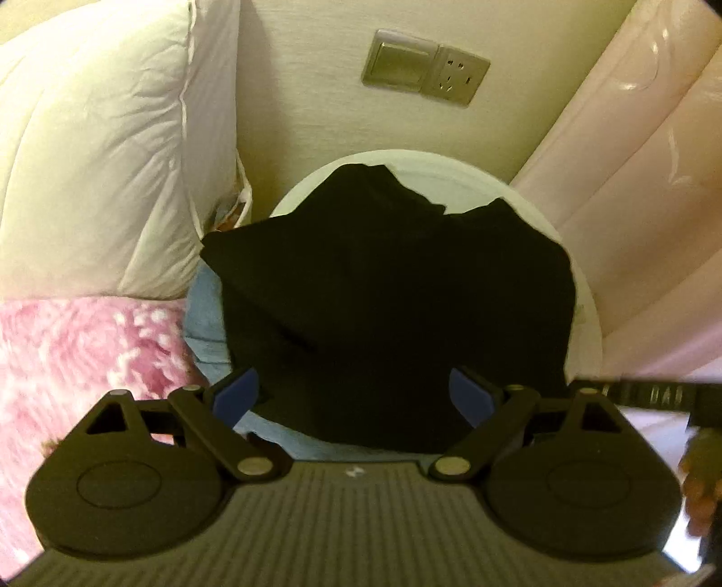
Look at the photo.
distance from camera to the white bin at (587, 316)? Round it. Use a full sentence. Looking through the camera, the white bin at (587, 316) is about 14 in away.
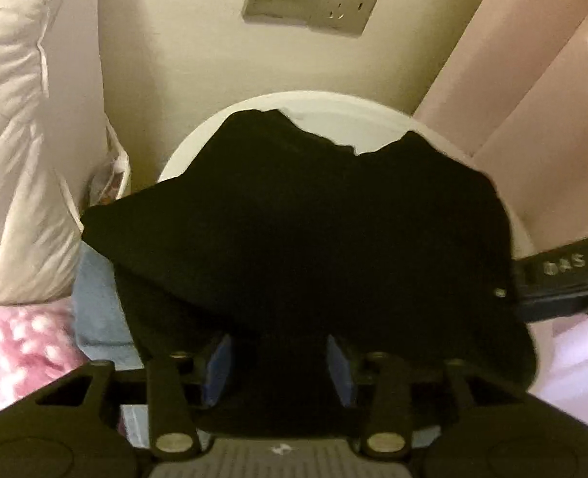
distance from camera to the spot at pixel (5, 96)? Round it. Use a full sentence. Looking through the camera, the spot at pixel (5, 96) is about 7 in away.
